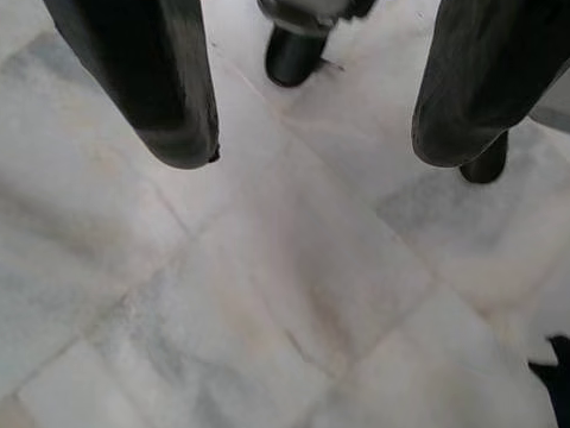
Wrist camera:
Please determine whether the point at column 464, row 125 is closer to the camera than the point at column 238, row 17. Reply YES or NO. YES
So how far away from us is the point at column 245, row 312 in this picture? approximately 62.9 centimeters
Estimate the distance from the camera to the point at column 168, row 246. approximately 62.0 centimeters
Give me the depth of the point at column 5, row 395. approximately 61.6 centimeters
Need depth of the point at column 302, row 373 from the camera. approximately 63.7 centimeters
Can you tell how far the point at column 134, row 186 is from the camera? approximately 61.3 centimeters
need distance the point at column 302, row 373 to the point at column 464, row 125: approximately 60.3 centimeters
